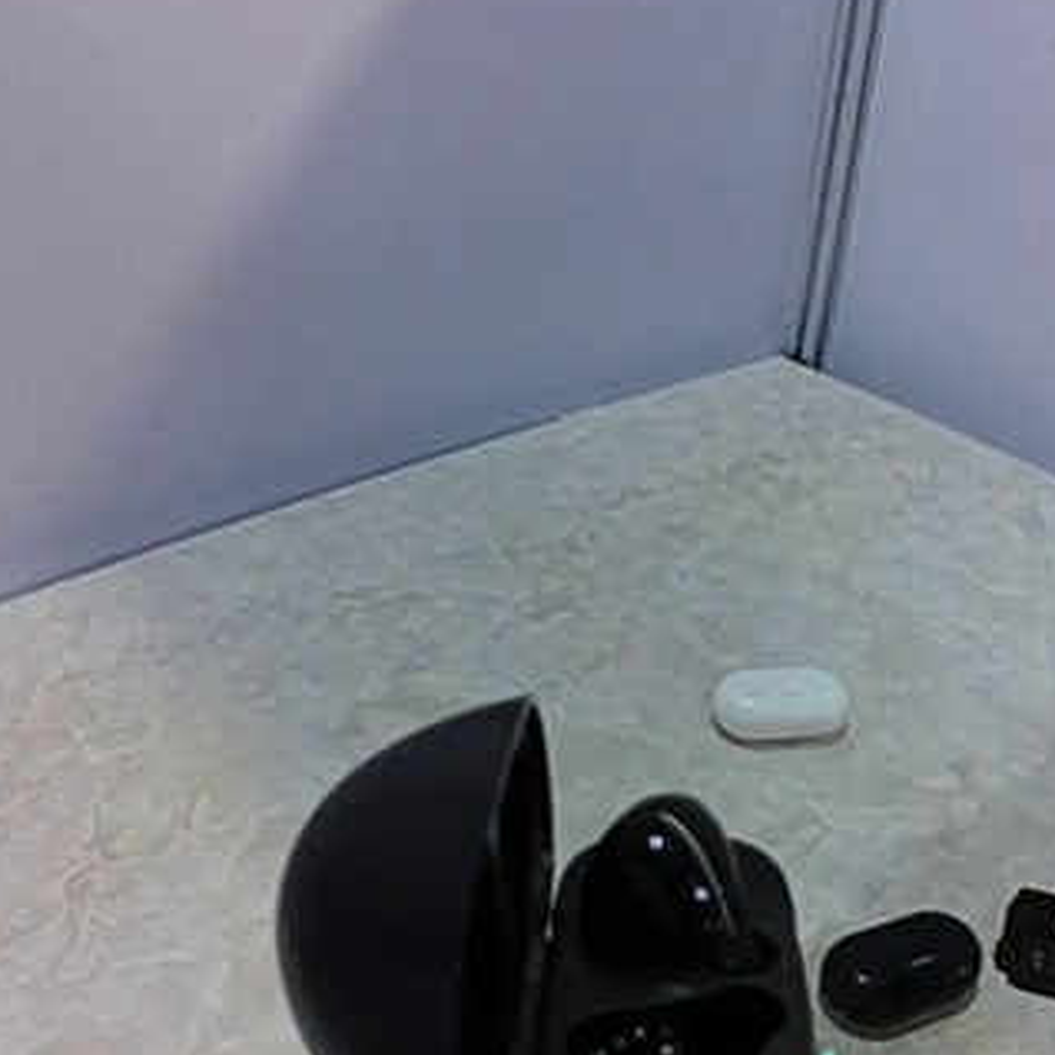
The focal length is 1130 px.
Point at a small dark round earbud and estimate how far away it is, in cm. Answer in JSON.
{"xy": [661, 897], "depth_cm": 8.6}
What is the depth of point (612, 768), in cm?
50.7
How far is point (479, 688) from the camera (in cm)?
54.7
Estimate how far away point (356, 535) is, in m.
0.655
